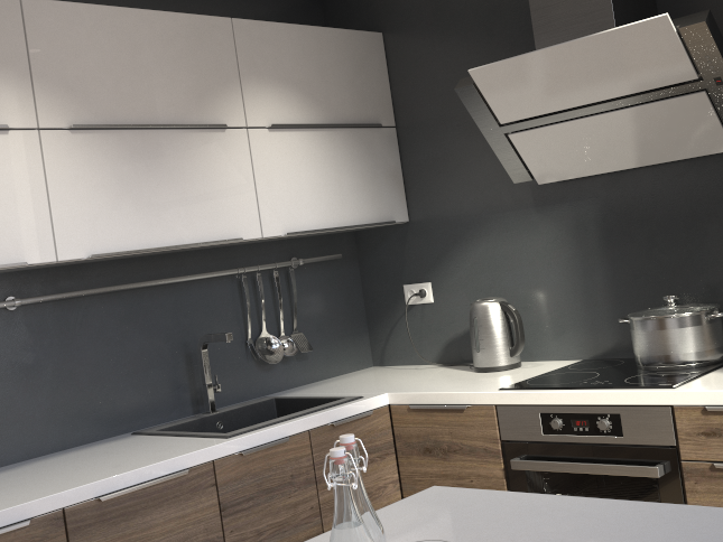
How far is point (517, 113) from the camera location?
341cm

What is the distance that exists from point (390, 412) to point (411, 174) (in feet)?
3.50

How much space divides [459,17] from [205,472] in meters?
2.02

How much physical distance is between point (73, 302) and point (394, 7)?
1791 mm

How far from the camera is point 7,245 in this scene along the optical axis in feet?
9.20

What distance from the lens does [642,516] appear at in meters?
1.69

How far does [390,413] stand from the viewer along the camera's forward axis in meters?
3.54

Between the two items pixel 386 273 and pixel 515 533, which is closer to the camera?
pixel 515 533

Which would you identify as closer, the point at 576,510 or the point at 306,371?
the point at 576,510

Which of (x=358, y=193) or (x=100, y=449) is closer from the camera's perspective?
(x=100, y=449)

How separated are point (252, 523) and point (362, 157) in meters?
1.57

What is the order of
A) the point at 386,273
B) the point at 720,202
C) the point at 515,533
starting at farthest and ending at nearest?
1. the point at 386,273
2. the point at 720,202
3. the point at 515,533

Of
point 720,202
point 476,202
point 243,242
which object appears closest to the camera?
point 720,202

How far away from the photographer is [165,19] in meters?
3.29

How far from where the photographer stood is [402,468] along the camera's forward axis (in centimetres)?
350

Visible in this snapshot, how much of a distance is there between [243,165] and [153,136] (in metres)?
0.39

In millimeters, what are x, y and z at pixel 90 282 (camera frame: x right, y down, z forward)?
(-922, 40, 3355)

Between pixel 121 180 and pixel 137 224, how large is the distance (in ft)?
0.48

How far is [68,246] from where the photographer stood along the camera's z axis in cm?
295

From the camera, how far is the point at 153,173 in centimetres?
320

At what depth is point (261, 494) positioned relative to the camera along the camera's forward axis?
3.05 m

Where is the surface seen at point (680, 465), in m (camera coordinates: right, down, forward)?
(0.90, 0.55, 2.83)

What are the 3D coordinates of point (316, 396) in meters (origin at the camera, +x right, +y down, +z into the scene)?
(-0.16, 0.46, 3.61)
